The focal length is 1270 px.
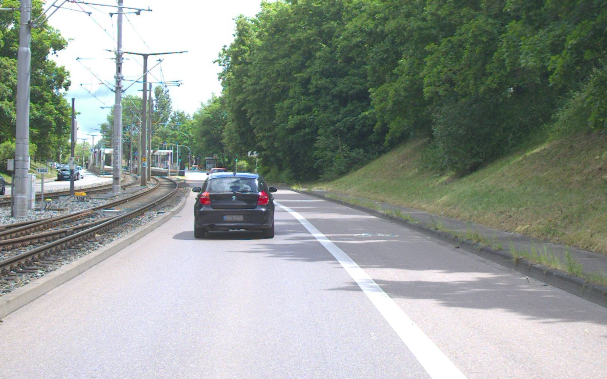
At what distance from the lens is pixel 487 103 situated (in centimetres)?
4653

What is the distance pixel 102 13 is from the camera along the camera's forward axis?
35465 millimetres

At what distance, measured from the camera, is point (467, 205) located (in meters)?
36.8

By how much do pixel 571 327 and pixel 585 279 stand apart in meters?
3.57

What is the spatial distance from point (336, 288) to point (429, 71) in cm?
4037

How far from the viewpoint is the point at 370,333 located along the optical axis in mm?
11668

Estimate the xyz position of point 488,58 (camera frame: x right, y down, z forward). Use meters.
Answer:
(6.71, -4.73, 46.21)

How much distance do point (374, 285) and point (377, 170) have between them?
2416 inches

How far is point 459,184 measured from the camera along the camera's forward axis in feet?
151

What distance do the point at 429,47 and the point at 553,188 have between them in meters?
22.3

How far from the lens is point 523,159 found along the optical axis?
42077 mm

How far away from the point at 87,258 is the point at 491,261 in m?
6.62

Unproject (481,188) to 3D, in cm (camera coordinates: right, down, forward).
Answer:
(553, -4, 3962)

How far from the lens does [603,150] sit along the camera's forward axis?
3433cm

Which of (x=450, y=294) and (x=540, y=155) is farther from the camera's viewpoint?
(x=540, y=155)

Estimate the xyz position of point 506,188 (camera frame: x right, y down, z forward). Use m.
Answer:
(5.81, -0.04, 36.64)

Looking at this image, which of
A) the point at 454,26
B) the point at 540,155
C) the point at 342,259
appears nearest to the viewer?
the point at 342,259

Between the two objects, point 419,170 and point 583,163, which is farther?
point 419,170

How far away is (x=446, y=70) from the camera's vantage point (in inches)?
1808

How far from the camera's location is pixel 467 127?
45.6 metres

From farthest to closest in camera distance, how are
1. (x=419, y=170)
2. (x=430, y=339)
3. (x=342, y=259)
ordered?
(x=419, y=170), (x=342, y=259), (x=430, y=339)

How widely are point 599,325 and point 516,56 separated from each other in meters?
26.4

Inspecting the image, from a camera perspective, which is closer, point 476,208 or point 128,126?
point 476,208
